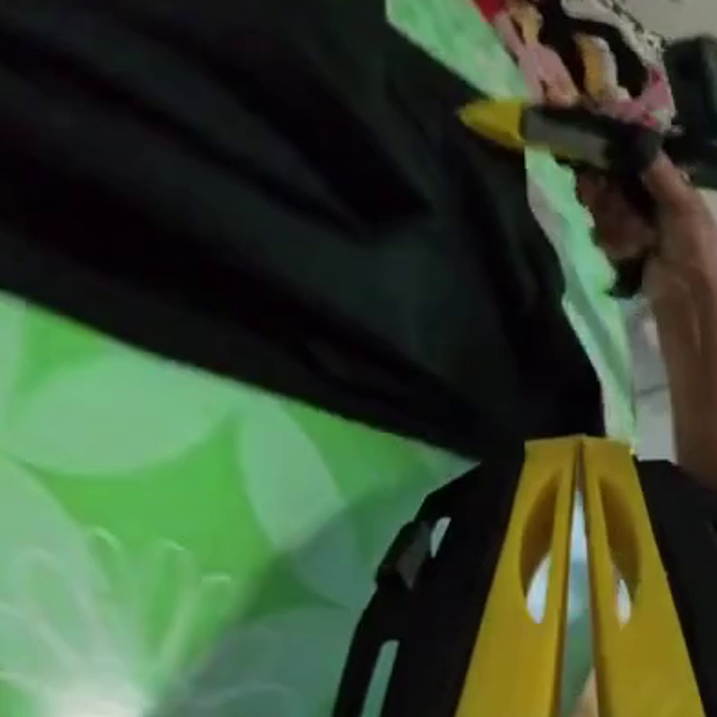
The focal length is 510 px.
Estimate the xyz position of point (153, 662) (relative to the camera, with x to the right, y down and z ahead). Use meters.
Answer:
(-0.056, 0.068, 0.111)

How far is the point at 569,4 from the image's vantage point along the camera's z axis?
4.678ft

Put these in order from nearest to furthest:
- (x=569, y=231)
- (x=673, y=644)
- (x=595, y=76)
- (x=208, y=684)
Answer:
(x=673, y=644) < (x=208, y=684) < (x=569, y=231) < (x=595, y=76)

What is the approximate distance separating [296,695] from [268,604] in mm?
27

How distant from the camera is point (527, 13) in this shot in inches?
58.29

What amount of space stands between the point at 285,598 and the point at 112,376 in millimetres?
78

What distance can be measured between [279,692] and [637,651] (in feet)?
0.35

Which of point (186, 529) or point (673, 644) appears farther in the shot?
point (186, 529)

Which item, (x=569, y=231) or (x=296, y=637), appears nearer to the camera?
(x=296, y=637)

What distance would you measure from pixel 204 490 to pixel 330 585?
0.162 feet

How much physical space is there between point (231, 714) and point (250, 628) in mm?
24

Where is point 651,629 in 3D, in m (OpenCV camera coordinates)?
(0.041, 0.040, 0.060)

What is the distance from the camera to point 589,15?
1.42 metres

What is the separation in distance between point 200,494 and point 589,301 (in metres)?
0.45

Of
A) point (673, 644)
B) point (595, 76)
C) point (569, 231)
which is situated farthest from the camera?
point (595, 76)

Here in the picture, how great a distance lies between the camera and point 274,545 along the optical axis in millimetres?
150

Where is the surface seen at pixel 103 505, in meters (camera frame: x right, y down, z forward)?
(-0.066, 0.032, 0.123)

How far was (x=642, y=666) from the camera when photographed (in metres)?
0.06

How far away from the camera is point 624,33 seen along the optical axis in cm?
140.8

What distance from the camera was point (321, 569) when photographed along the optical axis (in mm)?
156

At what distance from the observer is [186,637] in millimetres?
120

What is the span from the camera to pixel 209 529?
13.9 cm

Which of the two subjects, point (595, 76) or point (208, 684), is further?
point (595, 76)
